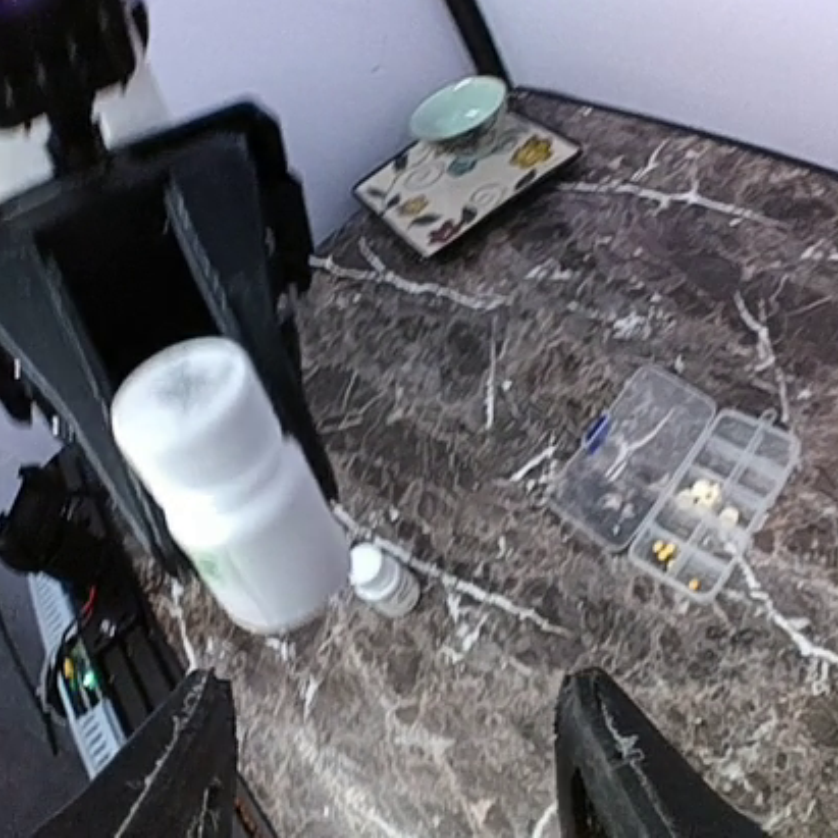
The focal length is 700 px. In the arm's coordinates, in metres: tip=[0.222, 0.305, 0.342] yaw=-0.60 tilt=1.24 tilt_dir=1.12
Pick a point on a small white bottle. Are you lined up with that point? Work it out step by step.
Small white bottle: at (382, 582)
Going straight down, the gripper lands at: (641, 820)
Gap right in the image ≈ -0.138 m
Gap up in the image ≈ 0.168 m
Image right, in the arm's axes = (cos(yaw), sin(yaw)) = (cos(-0.60), sin(-0.60)) = (0.825, -0.565)
Image up, in the arm's axes = (-sin(yaw), cos(yaw)) = (0.565, 0.825)
Move = gap right × image right + gap up × image up = -0.138 × (0.825, -0.565) + 0.168 × (0.565, 0.825) = (-0.019, 0.217) m
New position = tip + move = (0.222, 0.305) + (-0.019, 0.217) = (0.203, 0.522) m
Length of the move = √((-0.019)² + 0.217²) = 0.218 m
Lined up (within 0.02 m)? 0.218 ≥ 0.02, so no
